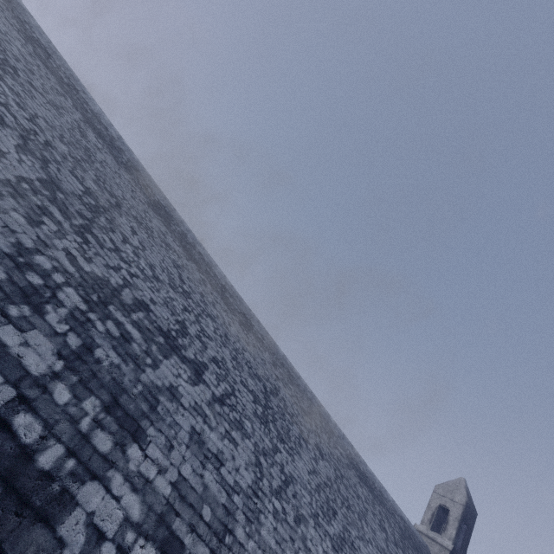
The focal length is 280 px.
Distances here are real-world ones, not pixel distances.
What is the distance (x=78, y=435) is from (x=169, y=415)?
5.28 feet

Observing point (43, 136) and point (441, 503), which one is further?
point (441, 503)

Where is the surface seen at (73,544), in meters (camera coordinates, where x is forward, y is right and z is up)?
(3.07, -2.26, -2.96)

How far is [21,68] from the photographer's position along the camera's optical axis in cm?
782

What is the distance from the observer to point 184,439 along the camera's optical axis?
5.09m

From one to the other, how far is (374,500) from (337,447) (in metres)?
2.56

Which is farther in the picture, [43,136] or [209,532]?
[43,136]

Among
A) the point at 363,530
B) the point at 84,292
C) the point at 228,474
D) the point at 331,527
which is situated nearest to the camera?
the point at 84,292

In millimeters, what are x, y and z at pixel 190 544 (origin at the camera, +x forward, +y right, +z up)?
(4121, -1281, -3986)

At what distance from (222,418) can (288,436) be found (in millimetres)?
3074

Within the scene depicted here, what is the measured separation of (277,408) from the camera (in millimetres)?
8859

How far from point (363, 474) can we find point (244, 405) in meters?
8.15

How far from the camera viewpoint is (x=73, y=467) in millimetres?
3463

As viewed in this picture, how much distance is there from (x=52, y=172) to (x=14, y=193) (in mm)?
1588

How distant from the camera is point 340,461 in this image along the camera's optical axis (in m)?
10.6

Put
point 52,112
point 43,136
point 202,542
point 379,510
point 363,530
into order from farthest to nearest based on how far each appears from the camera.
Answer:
point 379,510 → point 363,530 → point 52,112 → point 43,136 → point 202,542

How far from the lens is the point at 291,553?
5688mm

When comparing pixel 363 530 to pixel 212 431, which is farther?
pixel 363 530

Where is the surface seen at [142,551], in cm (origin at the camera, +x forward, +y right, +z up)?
(357, -173, -354)

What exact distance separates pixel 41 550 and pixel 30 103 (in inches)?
374

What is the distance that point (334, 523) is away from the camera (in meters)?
7.64

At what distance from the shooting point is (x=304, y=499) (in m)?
7.09

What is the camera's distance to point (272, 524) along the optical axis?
5.71 m
